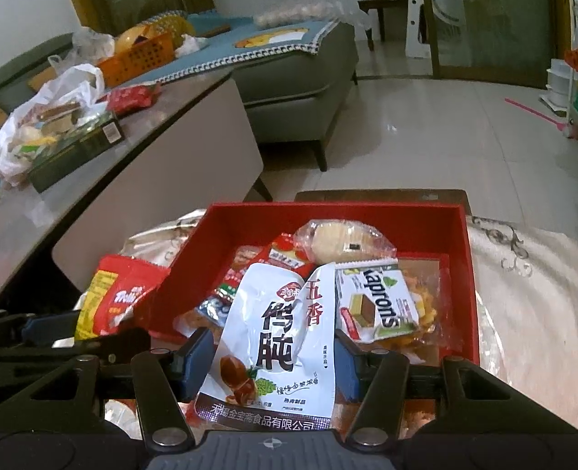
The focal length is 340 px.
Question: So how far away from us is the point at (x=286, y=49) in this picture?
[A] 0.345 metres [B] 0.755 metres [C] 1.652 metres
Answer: B

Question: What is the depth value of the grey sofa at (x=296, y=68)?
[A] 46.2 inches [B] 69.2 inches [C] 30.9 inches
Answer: C

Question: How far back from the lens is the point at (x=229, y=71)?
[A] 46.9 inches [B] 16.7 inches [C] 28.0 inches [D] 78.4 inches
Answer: C

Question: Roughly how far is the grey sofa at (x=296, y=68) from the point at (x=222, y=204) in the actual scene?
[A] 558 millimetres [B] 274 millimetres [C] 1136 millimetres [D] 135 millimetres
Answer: A

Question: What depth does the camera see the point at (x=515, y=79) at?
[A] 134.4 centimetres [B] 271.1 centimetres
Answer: A

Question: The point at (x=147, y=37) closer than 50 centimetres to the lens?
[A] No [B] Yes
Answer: A

